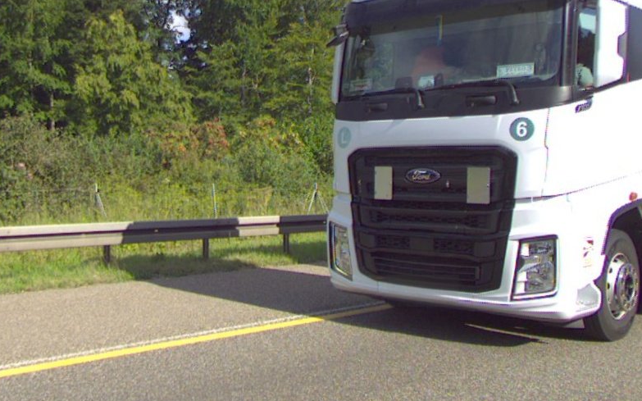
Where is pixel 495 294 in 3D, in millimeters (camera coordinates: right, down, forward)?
(1448, 773, 7514)

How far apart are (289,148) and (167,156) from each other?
502 centimetres

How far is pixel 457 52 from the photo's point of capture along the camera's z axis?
9186mm

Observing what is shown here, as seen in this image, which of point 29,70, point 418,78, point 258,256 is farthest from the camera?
point 29,70

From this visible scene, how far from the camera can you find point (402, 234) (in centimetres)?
801

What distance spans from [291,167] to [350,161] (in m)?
19.1

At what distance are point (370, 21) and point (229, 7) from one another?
2629 inches

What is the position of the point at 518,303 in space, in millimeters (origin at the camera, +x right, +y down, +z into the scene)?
(1603, 822, 7397)

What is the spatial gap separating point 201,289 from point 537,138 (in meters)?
4.41

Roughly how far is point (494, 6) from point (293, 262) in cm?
637

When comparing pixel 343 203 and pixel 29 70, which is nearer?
pixel 343 203

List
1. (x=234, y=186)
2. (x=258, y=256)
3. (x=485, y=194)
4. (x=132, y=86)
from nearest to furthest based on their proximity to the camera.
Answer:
(x=485, y=194) < (x=258, y=256) < (x=234, y=186) < (x=132, y=86)

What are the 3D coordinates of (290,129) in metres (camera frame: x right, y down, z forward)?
(-1.18, -2.49, 30.19)

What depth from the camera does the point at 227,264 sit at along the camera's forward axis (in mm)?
12550

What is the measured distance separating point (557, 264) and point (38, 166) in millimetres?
14151

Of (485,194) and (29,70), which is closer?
(485,194)

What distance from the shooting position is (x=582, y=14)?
753 centimetres

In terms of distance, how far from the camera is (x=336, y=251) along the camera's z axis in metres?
8.78

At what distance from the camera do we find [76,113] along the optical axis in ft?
126

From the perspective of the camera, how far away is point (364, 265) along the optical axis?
329 inches

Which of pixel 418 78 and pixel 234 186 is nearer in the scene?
pixel 418 78

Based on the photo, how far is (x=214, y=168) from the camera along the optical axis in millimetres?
24966

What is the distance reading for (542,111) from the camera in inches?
287
